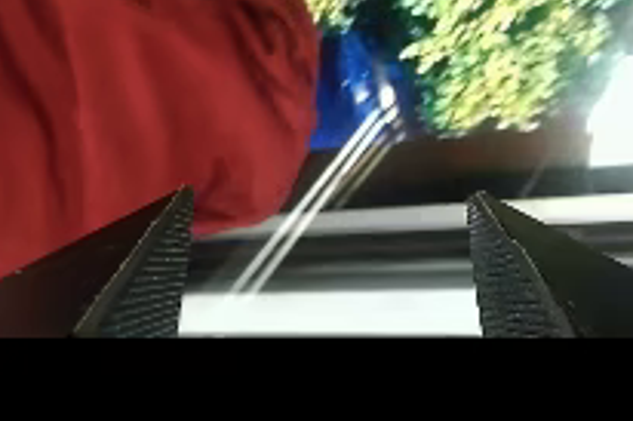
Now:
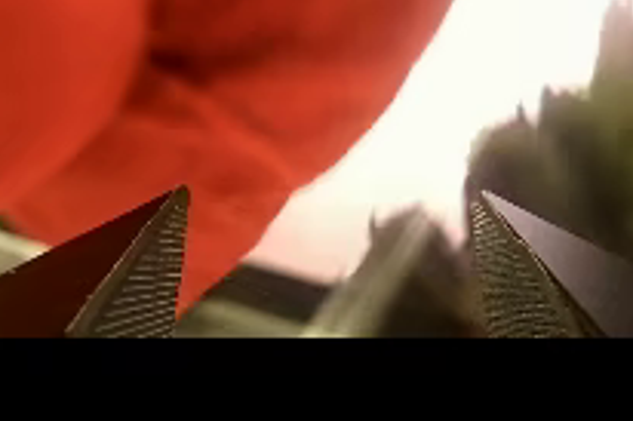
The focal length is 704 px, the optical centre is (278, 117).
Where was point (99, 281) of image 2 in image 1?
on the gripper
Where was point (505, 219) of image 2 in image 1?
on the gripper
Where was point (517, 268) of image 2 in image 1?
on the gripper
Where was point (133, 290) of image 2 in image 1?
on the gripper
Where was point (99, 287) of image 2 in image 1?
on the gripper
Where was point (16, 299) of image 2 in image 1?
on the gripper
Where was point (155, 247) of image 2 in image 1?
on the gripper
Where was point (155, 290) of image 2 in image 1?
on the gripper
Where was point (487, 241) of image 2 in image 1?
on the gripper
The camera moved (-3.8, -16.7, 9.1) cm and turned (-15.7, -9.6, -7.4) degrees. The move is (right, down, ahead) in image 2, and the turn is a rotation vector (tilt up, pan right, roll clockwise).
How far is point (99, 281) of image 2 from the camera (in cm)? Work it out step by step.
In image 1: it moves with the camera, so can't triangulate
Estimated depth ≈ 11.7 cm
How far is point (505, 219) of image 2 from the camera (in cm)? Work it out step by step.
In image 1: it moves with the camera, so can't triangulate
Estimated depth ≈ 14.4 cm
